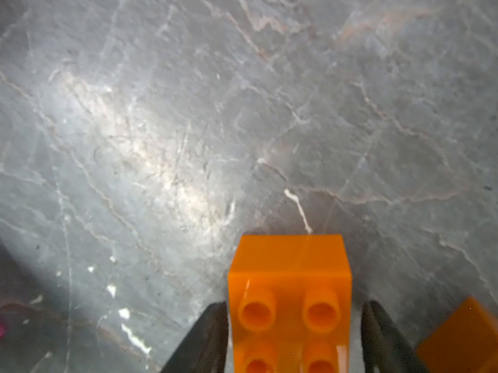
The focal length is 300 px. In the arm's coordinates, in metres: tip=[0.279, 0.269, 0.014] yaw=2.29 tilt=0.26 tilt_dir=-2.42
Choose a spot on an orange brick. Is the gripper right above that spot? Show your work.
Orange brick: at (289, 260)
Spot straight below the gripper: (294, 317)
Gap right in the image ≈ -0.002 m
Gap up in the image ≈ 0.024 m
Image right, in the arm's axes = (cos(yaw), sin(yaw)) = (cos(2.29), sin(2.29)) = (-0.659, 0.752)
Image up, in the arm's axes = (-sin(yaw), cos(yaw)) = (-0.752, -0.659)
Move = gap right × image right + gap up × image up = -0.002 × (-0.659, 0.752) + 0.024 × (-0.752, -0.659) = (-0.017, -0.017) m
Goal = tip + move = (0.279, 0.269) + (-0.017, -0.017) = (0.262, 0.252) m
Distance to move = √((-0.017)² + (-0.017)²) = 0.024 m
Lined up (within 0.02 m)? 0.024 ≥ 0.02, so no
